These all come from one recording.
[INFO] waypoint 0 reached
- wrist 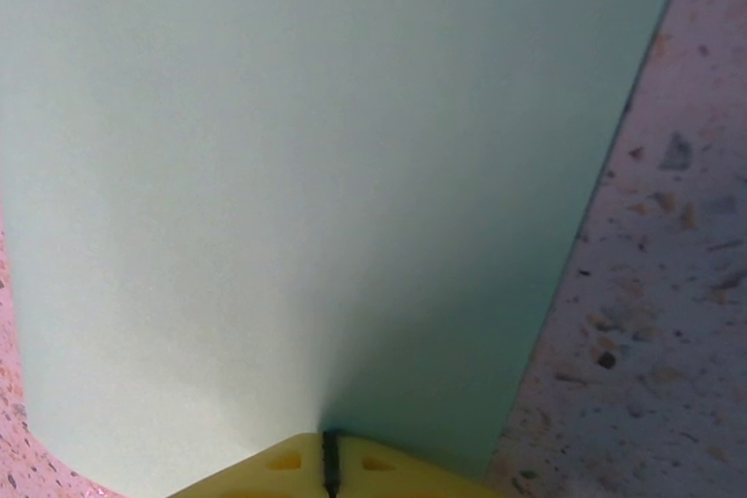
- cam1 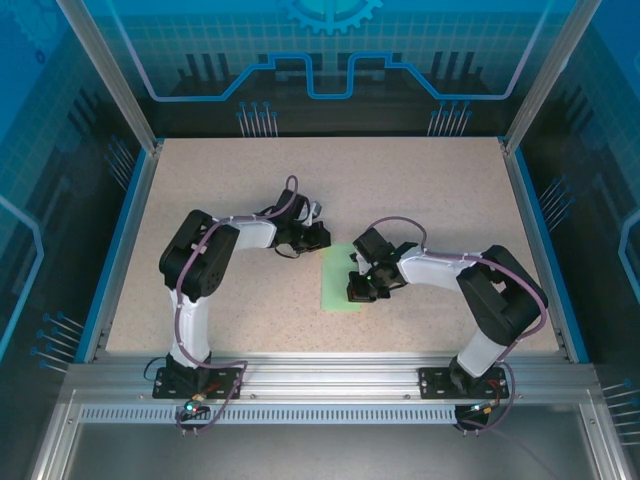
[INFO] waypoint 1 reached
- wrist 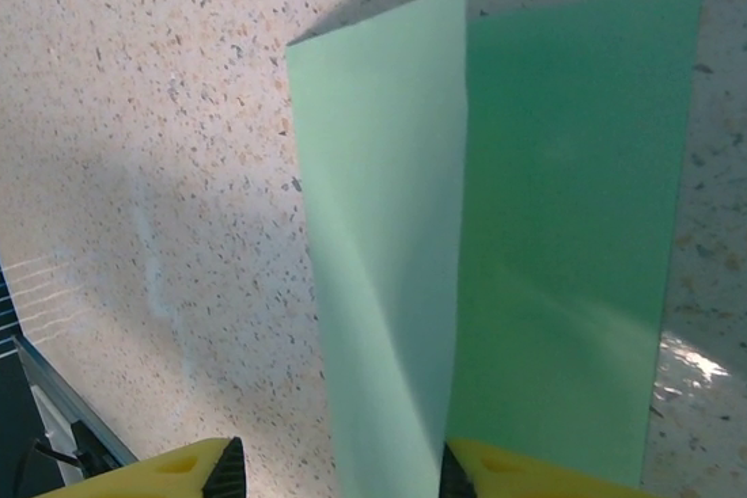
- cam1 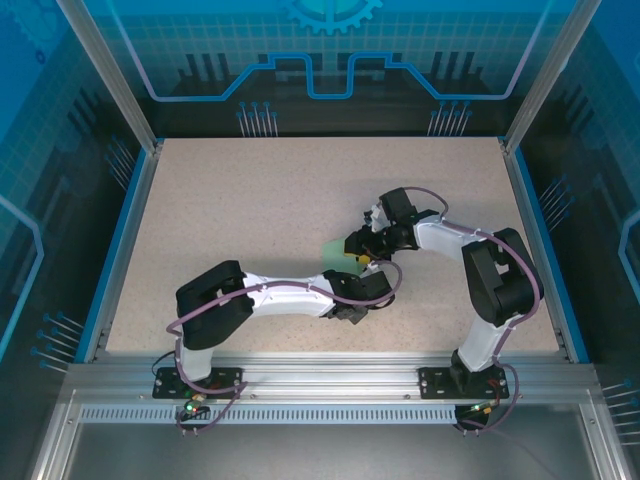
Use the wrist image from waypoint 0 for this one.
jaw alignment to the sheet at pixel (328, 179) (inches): 0 left and 2 up
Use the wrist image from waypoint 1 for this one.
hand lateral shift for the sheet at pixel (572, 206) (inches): 2 right
